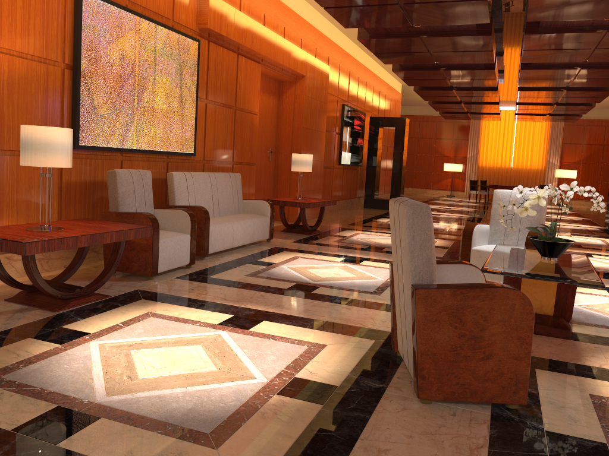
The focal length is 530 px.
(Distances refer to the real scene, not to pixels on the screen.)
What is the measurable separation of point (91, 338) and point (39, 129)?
148 cm

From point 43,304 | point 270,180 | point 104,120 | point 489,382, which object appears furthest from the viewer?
point 270,180

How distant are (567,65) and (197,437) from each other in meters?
10.7

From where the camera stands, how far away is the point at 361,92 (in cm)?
1395

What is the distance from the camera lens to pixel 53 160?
11.9ft

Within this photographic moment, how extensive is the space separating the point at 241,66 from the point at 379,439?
6433 mm

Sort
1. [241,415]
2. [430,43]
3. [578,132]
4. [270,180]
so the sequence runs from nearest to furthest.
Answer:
[241,415] → [430,43] → [270,180] → [578,132]

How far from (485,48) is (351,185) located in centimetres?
549

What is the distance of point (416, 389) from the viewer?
2.51 m

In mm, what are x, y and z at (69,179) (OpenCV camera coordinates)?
(-2171, -259, 4876)

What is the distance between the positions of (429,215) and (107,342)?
2.01 m

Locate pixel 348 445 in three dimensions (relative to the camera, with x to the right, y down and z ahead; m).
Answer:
(0.18, 0.96, 2.12)

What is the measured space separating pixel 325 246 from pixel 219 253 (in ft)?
5.30

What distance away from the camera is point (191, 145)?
21.7 ft

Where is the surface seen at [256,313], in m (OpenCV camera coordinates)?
(-0.35, 0.78, 3.88)

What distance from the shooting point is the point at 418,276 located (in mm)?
2529

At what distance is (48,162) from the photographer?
11.9 feet

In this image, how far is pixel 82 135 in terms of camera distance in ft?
16.1

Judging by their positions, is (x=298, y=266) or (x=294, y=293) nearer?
(x=294, y=293)

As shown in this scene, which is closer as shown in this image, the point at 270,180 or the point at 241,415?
the point at 241,415

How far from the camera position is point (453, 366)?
8.10 feet

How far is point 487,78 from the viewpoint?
470 inches

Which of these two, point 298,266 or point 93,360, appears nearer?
point 93,360
